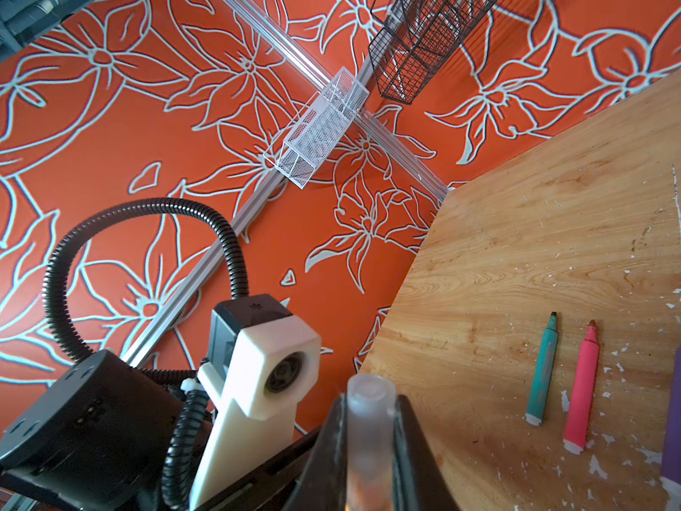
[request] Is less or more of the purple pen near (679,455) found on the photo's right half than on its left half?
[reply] More.
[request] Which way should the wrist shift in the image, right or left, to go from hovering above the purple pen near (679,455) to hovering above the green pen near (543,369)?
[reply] Left.
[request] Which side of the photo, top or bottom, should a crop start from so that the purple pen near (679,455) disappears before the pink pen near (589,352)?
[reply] Bottom.
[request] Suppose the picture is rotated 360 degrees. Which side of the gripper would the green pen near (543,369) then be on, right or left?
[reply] Right.
